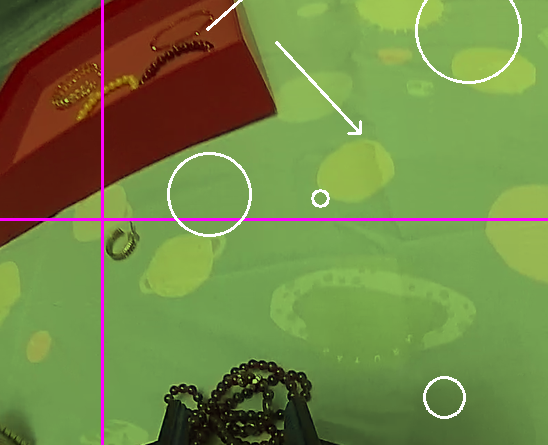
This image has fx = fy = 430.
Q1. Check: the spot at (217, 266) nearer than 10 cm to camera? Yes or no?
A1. No.

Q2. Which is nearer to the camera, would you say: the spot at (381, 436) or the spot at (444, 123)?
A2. spot at (381, 436)

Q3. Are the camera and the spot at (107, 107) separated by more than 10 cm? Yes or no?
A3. Yes.

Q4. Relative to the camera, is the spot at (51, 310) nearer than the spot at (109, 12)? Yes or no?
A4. Yes.

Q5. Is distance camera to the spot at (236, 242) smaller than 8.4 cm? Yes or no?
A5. No.

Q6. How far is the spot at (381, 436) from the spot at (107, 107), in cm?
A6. 19.5

